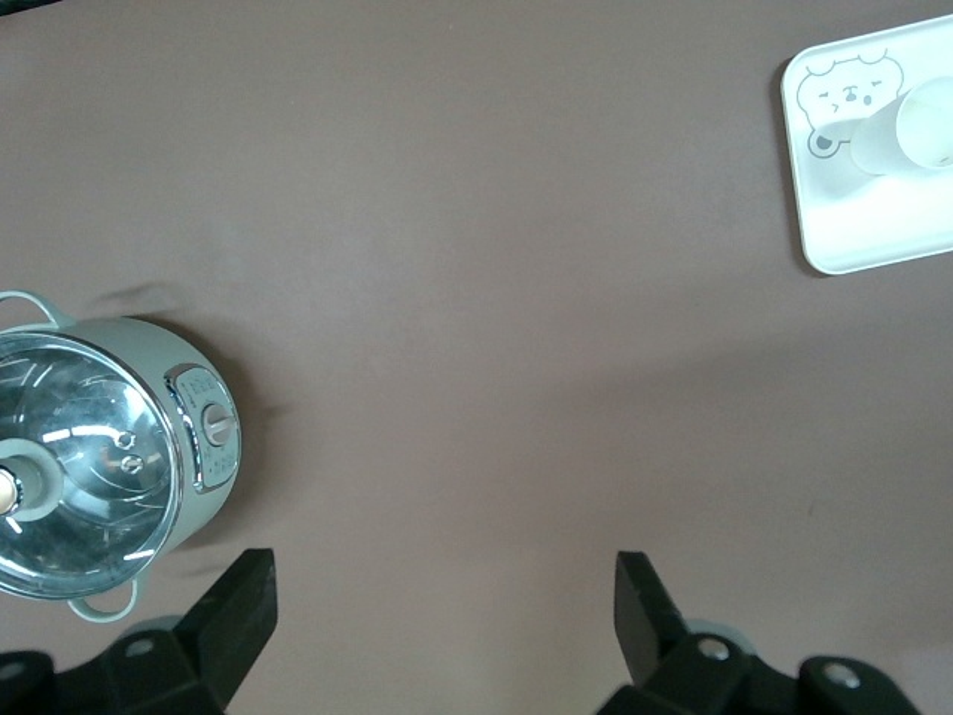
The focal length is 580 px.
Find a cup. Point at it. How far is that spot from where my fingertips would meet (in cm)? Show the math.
Where the fingertips would meet: pixel (444, 582), depth: about 16.4 cm
Cup: pixel (912, 131), depth: about 51.9 cm
Ahead = object depth - fingertip depth = 51.9 - 16.4 = 35.5 cm
Right of the fingertips: about 40.1 cm
Down from the fingertips: about -27.3 cm
Total distance = sqrt(ahead^2 + right^2 + down^2) = sqrt(35.5^2 + 40.1^2 + (-27.3)^2) = 60.1 cm
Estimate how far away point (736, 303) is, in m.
0.595
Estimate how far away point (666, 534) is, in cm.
62.8
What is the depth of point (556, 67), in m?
0.569
